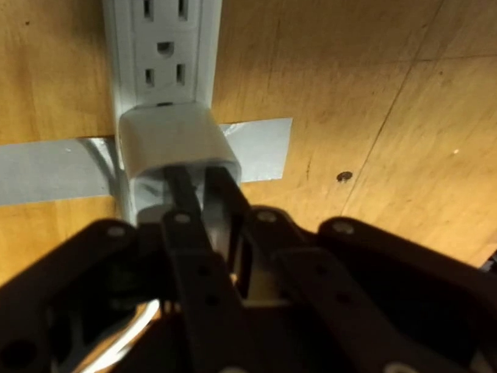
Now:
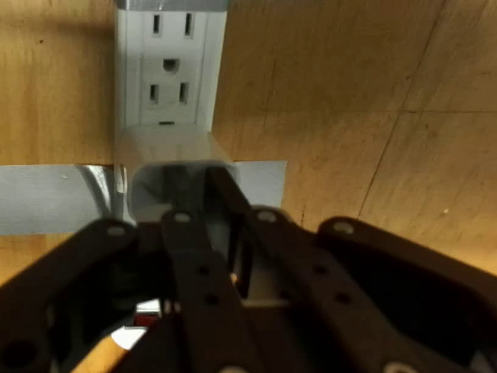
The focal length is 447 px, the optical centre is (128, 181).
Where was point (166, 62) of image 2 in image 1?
[160, 46]
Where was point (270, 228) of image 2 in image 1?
on the gripper
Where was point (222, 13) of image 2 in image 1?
out of view
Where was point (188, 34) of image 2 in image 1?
[181, 15]
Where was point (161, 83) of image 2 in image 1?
[157, 67]
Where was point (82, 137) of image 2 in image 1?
[81, 112]
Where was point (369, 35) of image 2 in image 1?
out of view
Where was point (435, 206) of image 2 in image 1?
[445, 148]
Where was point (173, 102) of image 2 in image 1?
[170, 84]
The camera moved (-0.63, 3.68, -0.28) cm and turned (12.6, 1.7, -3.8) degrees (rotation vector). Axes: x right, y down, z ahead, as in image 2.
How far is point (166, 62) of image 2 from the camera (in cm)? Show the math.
Same point in image 1: (160, 46)
Lens distortion: small
With the camera's turn undone = (160, 46) rotated by (-12.6, -1.7, 3.8) degrees = (151, 150)
Parallax in y = 150 − 62 = 88 px
Pixels from centre = 150 − 181 = -31 px
Depth = (focal length × move down − pixels from centre × move ahead) ÷ parallax = (447 × 3.68 − (-31) × (-0.28)) ÷ 88 = (1644.96 − 8.68) ÷ 88 = 1636.28 ÷ 88 = 18.6 cm
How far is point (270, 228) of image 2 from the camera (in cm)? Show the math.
Same point in image 1: it moves with the camera, so can't triangulate
Depth by eye ≈ 12.3 cm
